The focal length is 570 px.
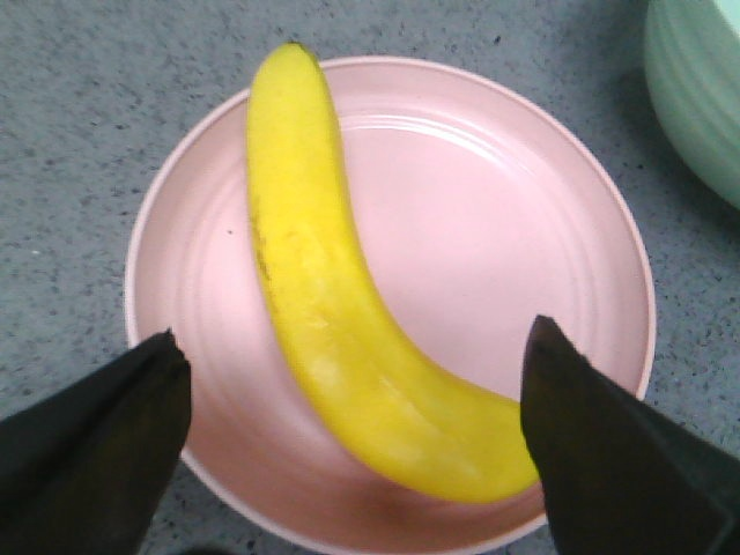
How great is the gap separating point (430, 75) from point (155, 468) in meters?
0.20

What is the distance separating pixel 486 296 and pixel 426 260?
0.03 meters

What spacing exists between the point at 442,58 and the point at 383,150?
0.07 m

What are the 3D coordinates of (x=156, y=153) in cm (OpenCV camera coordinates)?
(-9.2, -4.3, 24.6)

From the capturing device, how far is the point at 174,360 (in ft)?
0.33

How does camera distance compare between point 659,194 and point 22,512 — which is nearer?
point 22,512

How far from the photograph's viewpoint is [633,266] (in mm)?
231

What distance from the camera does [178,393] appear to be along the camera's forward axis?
10.2 cm

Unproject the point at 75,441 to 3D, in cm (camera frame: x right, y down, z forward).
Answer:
(-3.8, 2.4, 7.3)

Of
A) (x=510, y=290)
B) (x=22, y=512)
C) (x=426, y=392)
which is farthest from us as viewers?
(x=510, y=290)

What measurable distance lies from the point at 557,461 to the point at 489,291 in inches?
5.43

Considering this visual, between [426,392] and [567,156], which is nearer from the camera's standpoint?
[426,392]

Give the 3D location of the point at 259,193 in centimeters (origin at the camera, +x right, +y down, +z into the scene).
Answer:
(-3.9, -2.1, 20.0)

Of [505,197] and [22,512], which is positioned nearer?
[22,512]

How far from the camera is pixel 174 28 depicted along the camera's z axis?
27.6cm

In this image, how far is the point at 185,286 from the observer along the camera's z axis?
0.21 meters

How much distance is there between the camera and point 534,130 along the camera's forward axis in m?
0.25

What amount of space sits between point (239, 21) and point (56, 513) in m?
0.26

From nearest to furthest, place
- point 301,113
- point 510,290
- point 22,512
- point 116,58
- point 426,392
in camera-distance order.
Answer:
point 22,512
point 426,392
point 301,113
point 510,290
point 116,58

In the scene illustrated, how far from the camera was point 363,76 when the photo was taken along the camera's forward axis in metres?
0.24

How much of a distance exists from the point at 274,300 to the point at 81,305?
8.2 cm

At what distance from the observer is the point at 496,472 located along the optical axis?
172 mm

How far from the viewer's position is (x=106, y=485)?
0.260ft
